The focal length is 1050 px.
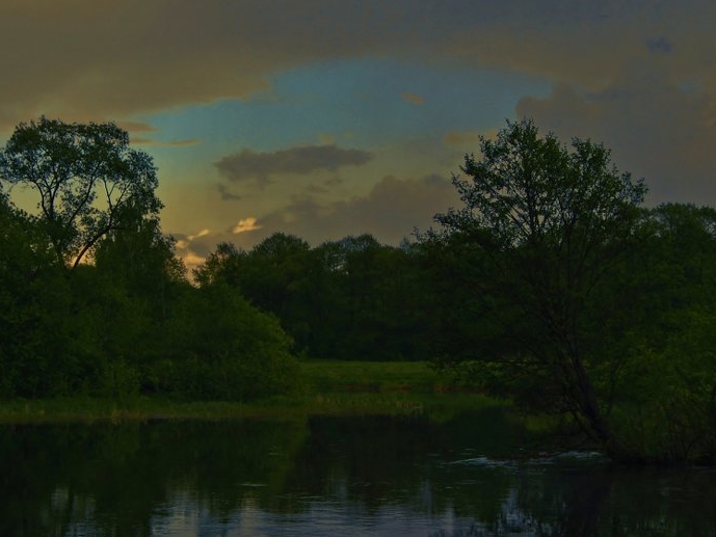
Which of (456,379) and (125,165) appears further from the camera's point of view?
(125,165)

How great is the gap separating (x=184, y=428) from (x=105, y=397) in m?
14.7

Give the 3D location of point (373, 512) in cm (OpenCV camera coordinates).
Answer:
(37, 586, 2525)

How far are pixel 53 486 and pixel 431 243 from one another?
13378mm

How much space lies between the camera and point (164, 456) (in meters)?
37.9

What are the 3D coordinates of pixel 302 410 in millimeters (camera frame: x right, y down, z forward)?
(-3467, 8947, 66003)

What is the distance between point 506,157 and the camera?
3223 centimetres

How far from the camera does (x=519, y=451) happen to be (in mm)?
38677

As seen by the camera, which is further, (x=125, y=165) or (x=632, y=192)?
(x=125, y=165)

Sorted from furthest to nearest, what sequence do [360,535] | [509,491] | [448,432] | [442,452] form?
[448,432]
[442,452]
[509,491]
[360,535]

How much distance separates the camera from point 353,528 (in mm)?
22924

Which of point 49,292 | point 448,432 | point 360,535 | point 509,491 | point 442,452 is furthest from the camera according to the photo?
point 49,292

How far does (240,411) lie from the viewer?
208 feet

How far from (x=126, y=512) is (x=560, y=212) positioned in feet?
52.2

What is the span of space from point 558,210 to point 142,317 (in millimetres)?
46272

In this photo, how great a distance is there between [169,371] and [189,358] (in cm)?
208

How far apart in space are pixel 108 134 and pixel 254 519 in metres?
54.0

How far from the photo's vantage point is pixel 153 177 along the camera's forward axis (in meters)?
75.2

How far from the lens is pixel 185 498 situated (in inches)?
1074

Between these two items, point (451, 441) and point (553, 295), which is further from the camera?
point (451, 441)

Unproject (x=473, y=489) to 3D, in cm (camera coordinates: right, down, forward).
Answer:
(317, 609, 2908)

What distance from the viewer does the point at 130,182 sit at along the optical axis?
73.7m

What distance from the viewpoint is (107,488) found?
2860cm
